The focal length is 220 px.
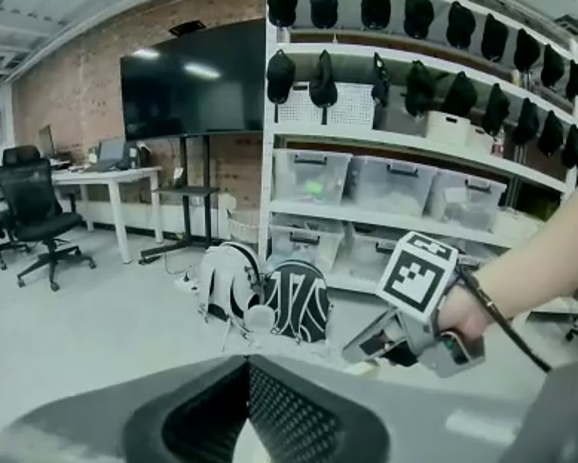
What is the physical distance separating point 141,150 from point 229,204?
953mm

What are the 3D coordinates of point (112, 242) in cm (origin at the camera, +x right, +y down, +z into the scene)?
(-180.8, 10.4, 186.2)

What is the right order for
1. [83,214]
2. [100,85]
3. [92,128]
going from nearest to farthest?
[100,85] → [92,128] → [83,214]

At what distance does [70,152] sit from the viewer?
6.259ft

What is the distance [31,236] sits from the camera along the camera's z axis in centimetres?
88.9

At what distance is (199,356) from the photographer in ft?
2.906

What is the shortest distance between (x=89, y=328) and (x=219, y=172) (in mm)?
1534

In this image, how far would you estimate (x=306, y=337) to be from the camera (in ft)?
3.466

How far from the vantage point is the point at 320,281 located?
0.992 meters

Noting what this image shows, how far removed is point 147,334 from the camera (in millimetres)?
934

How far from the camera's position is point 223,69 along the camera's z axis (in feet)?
3.881

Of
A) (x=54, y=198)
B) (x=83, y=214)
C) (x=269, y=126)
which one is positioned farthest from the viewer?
(x=83, y=214)

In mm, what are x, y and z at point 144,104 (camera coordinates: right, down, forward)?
(-1009, -964, 1309)

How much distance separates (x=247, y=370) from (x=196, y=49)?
67.65 inches

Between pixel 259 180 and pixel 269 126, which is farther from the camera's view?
pixel 259 180

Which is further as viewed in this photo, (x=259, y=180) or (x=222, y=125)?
(x=259, y=180)

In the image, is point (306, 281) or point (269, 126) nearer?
point (306, 281)

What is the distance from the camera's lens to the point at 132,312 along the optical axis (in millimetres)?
1050

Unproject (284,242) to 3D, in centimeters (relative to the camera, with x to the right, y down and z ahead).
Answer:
(-2.4, 6.5, 131.9)

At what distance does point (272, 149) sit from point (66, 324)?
5.074 ft

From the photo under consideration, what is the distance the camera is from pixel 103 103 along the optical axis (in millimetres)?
1703

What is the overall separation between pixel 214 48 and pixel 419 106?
1.202m

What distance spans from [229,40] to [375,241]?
4.800ft
